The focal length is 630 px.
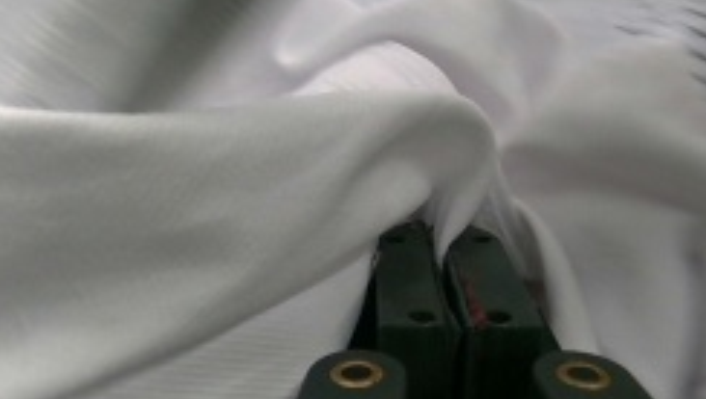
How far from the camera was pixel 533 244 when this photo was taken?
112 mm

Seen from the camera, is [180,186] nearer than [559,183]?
Yes

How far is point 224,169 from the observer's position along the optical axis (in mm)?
96

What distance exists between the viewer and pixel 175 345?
0.10m

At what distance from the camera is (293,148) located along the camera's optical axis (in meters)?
0.10

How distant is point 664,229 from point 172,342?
8.6cm

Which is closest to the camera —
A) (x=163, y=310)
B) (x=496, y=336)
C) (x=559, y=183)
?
(x=496, y=336)

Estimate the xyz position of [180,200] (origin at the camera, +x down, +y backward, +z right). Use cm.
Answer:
(0.0, -9.7, -2.6)

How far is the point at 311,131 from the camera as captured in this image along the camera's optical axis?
98mm

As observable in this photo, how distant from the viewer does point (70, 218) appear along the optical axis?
100 millimetres

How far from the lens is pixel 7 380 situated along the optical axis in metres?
0.10

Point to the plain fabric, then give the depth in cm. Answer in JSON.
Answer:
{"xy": [192, 258], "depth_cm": 9.7}

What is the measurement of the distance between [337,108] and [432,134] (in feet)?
0.05

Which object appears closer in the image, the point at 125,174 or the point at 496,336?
the point at 496,336

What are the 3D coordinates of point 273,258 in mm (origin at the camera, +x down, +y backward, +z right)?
(9, -96, -12)

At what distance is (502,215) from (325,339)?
0.134 feet

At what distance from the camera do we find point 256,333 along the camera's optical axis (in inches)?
3.82

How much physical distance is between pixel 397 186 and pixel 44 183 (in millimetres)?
56
